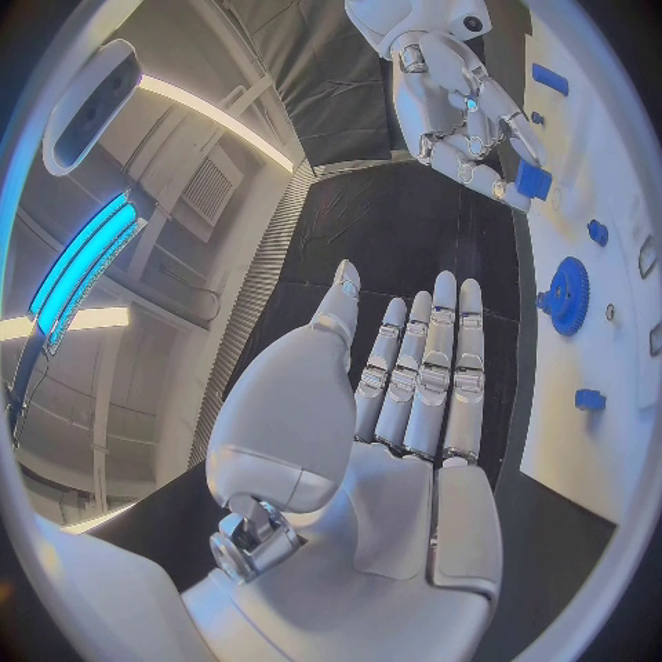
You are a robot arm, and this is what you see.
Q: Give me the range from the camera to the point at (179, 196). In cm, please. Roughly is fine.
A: I'd say 142 centimetres.
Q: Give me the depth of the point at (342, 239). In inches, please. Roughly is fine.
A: Looks like 40 inches.
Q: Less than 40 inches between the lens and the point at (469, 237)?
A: yes
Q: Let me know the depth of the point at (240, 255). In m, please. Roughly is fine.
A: Its depth is about 1.74 metres.
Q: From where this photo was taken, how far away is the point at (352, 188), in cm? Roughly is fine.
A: Depth: 110 centimetres.
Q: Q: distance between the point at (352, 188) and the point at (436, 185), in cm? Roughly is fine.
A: About 54 centimetres.
